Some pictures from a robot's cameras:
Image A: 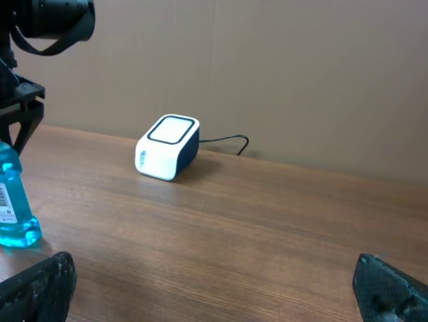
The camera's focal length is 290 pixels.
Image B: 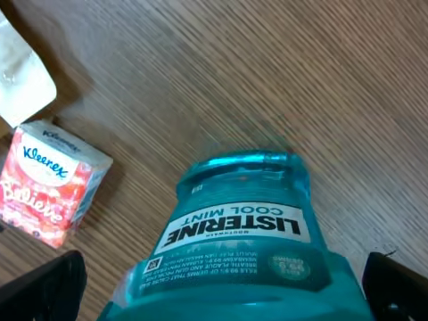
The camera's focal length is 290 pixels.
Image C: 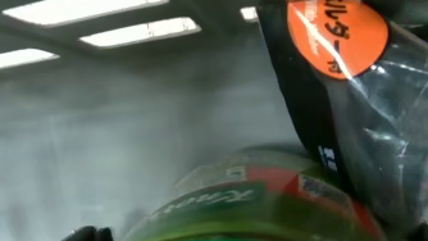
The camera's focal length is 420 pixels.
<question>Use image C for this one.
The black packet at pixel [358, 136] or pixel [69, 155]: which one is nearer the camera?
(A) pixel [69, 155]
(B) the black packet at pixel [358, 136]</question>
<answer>B</answer>
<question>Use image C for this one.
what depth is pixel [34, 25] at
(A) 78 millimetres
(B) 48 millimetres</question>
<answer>A</answer>
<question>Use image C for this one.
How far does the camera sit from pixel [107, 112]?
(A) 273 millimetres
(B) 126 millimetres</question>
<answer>B</answer>
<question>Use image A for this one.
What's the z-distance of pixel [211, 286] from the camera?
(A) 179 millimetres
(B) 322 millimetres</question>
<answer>B</answer>
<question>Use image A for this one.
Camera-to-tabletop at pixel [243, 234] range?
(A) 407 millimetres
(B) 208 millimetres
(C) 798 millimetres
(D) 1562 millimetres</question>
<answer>A</answer>
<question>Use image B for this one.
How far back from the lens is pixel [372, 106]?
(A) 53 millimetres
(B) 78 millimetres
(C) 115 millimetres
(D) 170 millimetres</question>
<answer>D</answer>
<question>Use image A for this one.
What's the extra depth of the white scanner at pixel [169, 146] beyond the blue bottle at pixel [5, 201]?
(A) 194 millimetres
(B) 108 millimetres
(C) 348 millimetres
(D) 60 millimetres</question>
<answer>A</answer>
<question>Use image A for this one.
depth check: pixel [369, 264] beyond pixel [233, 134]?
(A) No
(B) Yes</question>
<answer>A</answer>
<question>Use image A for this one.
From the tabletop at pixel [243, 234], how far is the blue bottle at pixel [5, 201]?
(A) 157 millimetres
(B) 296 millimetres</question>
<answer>B</answer>
